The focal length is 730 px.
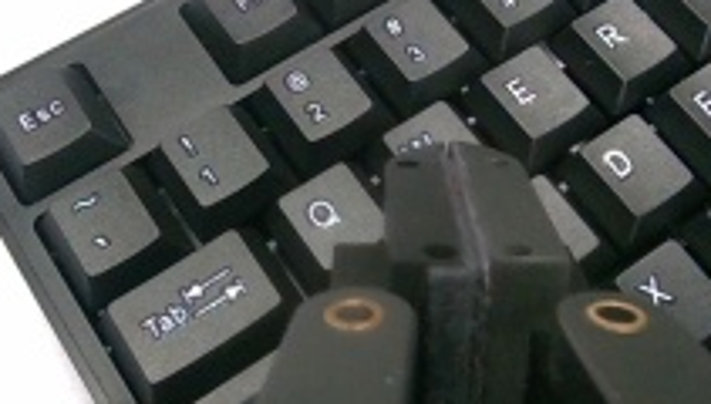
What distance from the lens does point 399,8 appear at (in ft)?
0.41

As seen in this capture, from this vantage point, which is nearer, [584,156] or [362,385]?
[362,385]

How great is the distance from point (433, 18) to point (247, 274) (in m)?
0.05

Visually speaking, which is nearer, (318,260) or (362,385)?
(362,385)

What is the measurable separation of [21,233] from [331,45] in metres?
0.06

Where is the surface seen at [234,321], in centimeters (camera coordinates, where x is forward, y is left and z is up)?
(10.2, 1.7, -1.7)

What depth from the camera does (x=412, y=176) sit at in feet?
0.32

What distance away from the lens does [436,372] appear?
8.3cm

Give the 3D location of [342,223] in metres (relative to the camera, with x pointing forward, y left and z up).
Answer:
(0.108, 0.002, -0.003)

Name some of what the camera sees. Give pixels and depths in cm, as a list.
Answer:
- keyboard (695, 92): 11.5 cm

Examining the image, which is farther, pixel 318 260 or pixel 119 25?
pixel 119 25

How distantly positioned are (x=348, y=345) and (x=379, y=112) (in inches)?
2.10

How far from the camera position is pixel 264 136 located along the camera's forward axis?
0.12 meters

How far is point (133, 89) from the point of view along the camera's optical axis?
123mm

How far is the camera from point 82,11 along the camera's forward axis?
0.499ft

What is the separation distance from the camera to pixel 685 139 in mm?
115

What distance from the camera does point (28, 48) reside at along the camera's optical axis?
5.86 inches

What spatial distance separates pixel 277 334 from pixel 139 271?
0.02m
